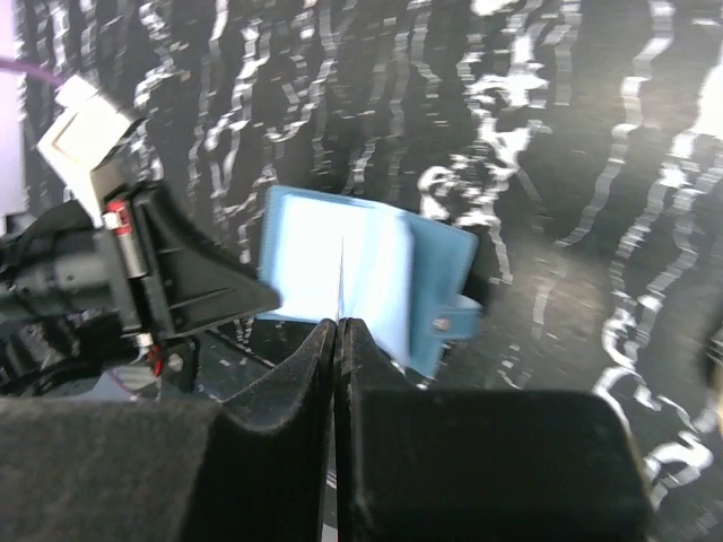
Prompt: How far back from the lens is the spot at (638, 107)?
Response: Roughly 0.234 m.

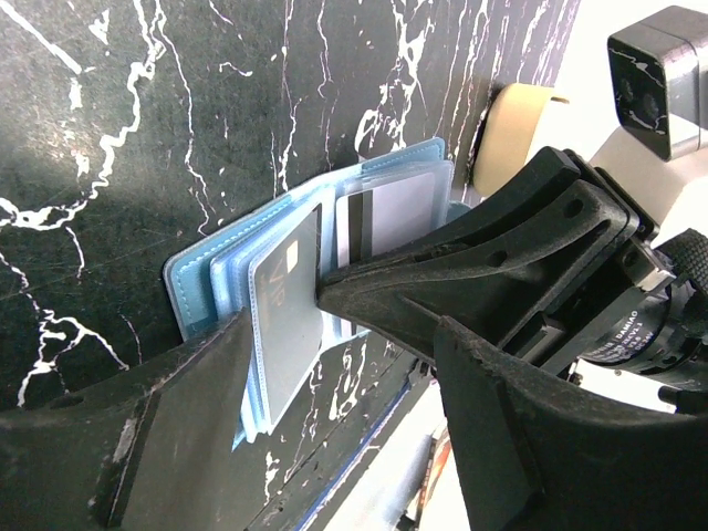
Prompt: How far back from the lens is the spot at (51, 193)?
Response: Roughly 0.094 m.

